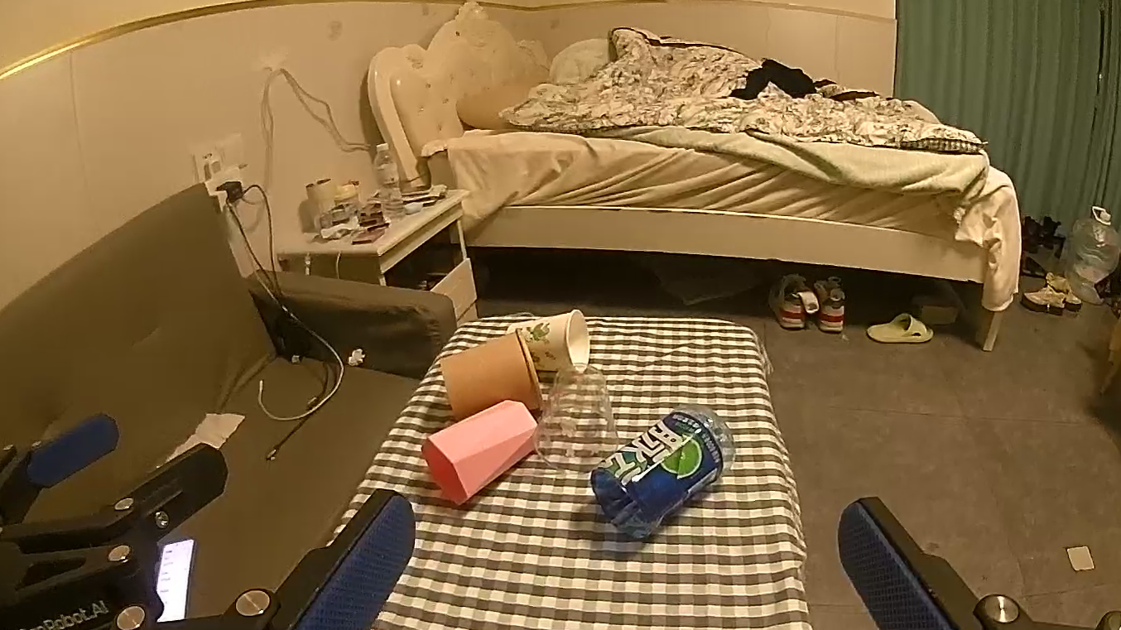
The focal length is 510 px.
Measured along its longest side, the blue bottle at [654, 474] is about 4.8 inches.
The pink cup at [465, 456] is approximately 2.2 inches in width.
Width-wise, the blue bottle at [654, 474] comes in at 2.4 inches.
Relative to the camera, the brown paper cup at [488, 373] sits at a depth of 18.4 inches.
